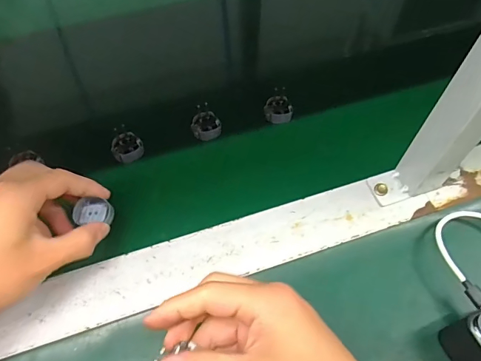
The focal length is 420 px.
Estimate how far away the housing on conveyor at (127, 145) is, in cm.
40.1
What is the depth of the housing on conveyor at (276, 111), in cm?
42.6
